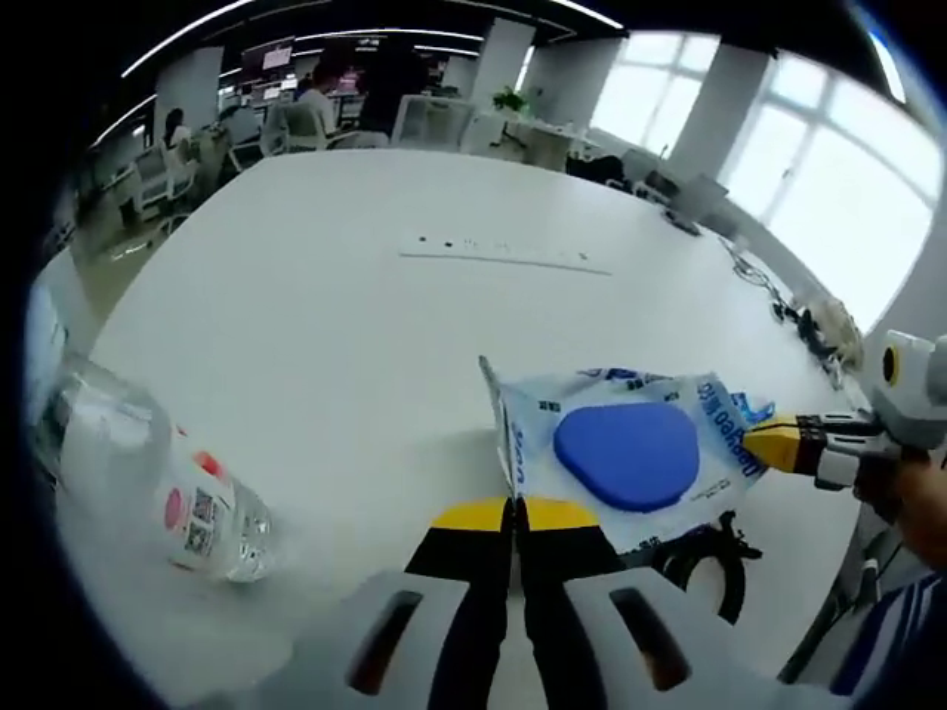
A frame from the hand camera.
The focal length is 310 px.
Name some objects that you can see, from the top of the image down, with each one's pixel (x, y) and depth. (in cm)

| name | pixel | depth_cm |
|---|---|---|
| green potted plant | [508, 99] | 242.5 |
| white office chair | [422, 122] | 126.7 |

